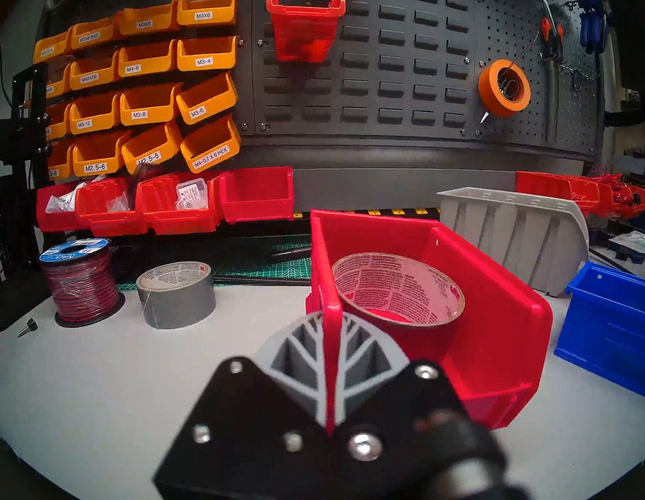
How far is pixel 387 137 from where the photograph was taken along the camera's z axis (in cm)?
53.1

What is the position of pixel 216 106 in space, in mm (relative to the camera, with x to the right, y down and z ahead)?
(-166, -223, 398)

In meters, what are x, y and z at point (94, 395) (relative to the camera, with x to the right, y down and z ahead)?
(-0.200, 0.128, 0.199)

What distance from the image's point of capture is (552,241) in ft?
1.057

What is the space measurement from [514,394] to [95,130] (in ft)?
1.984

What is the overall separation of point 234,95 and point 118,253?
36.4 centimetres

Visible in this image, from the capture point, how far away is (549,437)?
0.154 metres

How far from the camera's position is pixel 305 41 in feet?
1.144

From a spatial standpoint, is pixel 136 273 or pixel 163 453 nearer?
pixel 163 453

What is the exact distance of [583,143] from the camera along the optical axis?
1.925ft

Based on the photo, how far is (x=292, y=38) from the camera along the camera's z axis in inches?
13.27

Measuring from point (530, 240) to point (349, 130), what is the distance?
0.368m

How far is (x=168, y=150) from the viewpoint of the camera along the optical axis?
0.406 metres

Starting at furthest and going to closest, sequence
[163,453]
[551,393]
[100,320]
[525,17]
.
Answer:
[525,17] > [100,320] > [551,393] > [163,453]

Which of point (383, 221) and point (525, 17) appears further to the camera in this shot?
point (525, 17)

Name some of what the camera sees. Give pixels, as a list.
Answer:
- red tool box (488,311)

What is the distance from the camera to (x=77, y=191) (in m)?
0.326

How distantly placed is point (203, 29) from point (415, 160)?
1.633 ft
